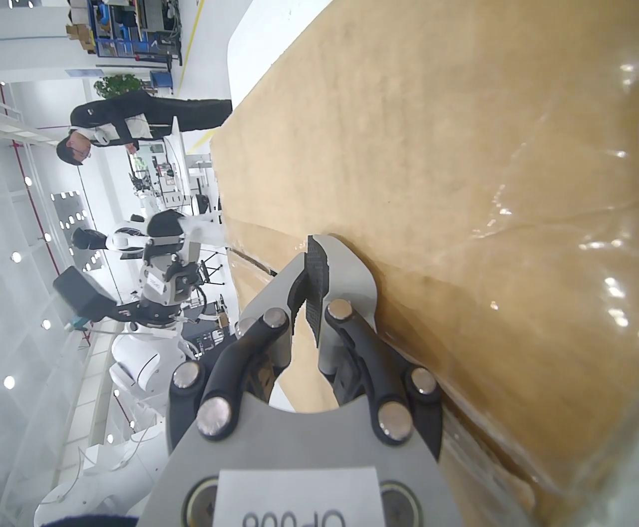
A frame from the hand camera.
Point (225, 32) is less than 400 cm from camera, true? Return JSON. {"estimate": true}
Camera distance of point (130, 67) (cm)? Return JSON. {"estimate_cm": 408.2}
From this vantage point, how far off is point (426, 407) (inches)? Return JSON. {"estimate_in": 2.5}
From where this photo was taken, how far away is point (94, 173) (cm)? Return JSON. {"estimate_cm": 538.6}
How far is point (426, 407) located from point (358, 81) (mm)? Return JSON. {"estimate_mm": 107}
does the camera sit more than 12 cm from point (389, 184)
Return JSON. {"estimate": false}
